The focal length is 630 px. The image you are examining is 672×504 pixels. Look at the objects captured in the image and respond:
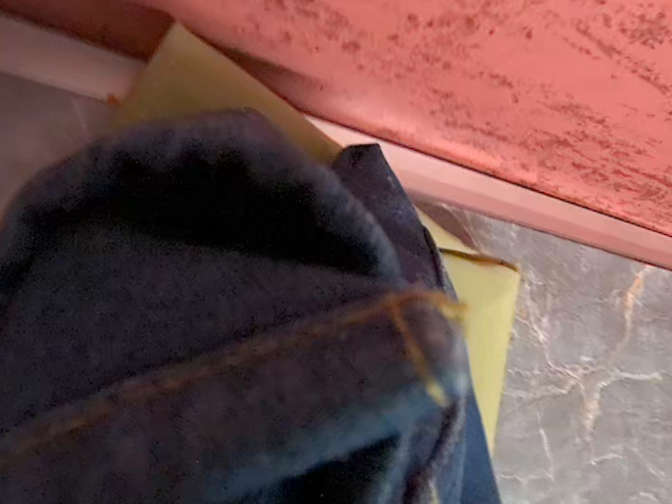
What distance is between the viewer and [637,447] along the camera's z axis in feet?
1.150

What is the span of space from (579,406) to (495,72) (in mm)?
175

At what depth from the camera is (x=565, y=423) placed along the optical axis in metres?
0.324

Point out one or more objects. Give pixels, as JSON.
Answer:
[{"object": "denim", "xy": [189, 367]}]

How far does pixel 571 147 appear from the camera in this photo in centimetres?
31.8

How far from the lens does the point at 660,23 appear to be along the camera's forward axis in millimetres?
219

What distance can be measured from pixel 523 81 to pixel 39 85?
0.611 feet

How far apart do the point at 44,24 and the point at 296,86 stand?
102 millimetres

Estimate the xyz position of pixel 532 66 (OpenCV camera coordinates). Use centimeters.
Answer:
(7.8, -6.9, 24.9)

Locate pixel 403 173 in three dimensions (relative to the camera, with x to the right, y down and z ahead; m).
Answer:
(0.033, -0.036, 0.306)

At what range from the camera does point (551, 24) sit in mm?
224

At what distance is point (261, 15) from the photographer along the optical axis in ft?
0.757

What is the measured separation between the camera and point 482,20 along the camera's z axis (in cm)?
22.4

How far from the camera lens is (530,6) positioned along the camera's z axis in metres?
0.216

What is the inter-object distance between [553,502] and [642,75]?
0.625 feet
